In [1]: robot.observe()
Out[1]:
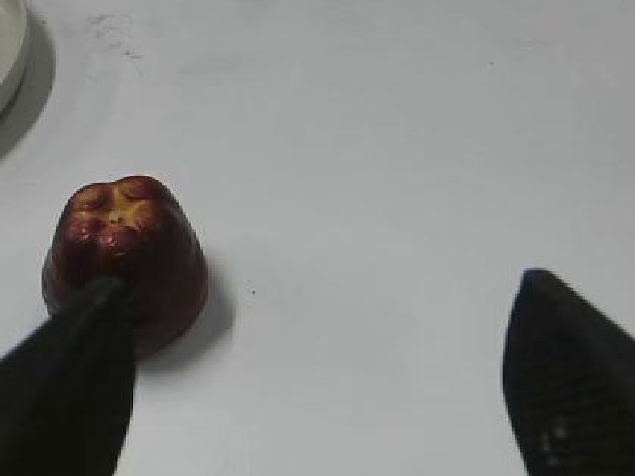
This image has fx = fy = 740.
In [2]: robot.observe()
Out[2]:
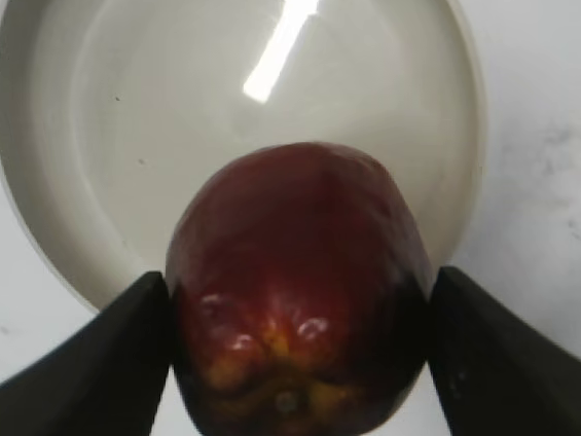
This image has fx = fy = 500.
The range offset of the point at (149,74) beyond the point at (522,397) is 16 centimetres.
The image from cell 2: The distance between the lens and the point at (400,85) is 21 centimetres.
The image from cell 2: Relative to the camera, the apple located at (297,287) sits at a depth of 10 centimetres.
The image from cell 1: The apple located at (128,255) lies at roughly 31 centimetres from the camera.
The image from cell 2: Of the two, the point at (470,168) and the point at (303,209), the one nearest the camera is the point at (303,209).
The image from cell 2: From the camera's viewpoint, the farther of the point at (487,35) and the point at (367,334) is the point at (487,35).
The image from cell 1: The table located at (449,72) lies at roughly 46 centimetres from the camera.
